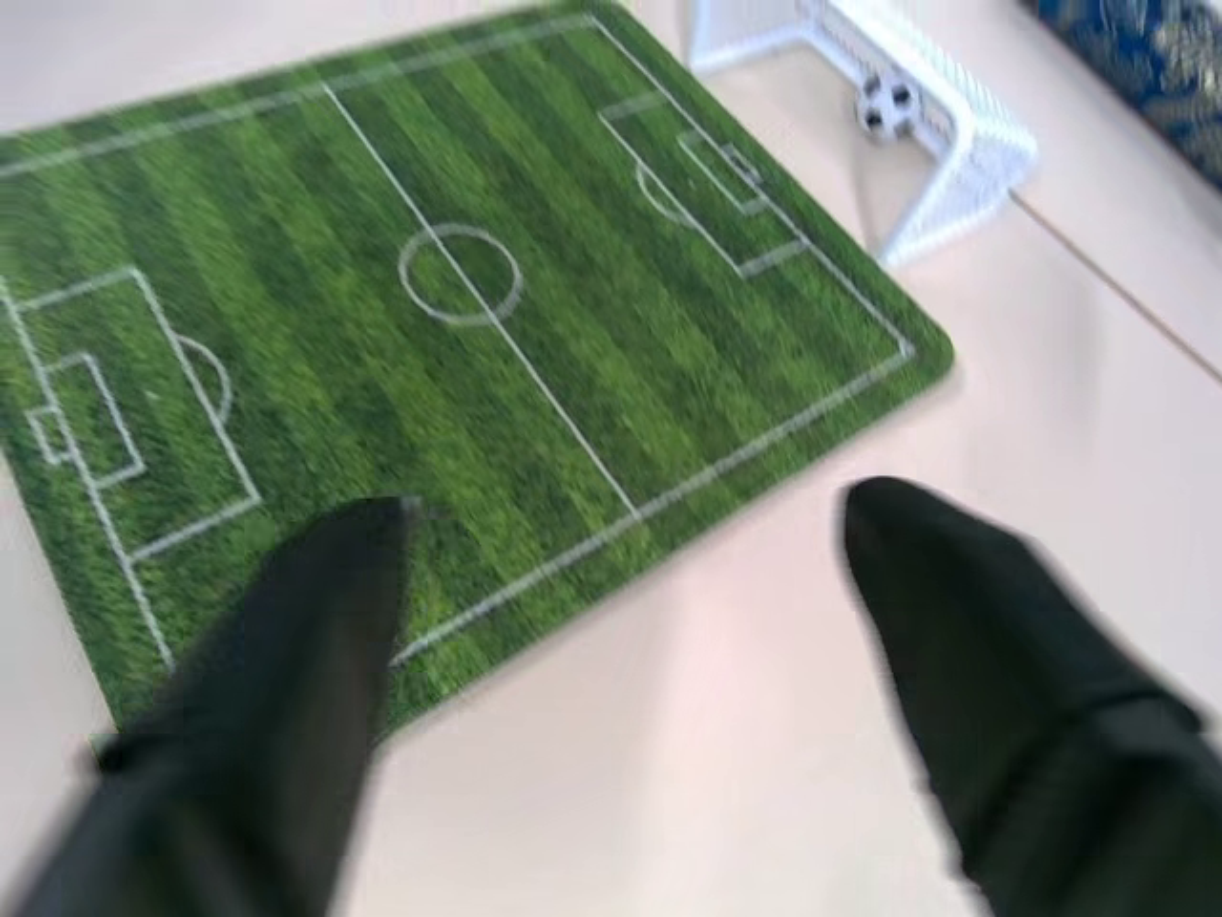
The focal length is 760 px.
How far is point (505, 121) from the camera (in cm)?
25.0
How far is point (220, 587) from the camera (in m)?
0.161
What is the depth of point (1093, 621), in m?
0.068
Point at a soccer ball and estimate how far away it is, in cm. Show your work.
Position in the image: (888, 104)
Opposite edges: (856, 107), (919, 107)
Size in the image = 919 - 856 = 63 px
Actual size ≈ 2.2 cm
Distance = focal length · actual size / size in the image = 760 · 2.2 / 63 = 26.5 cm
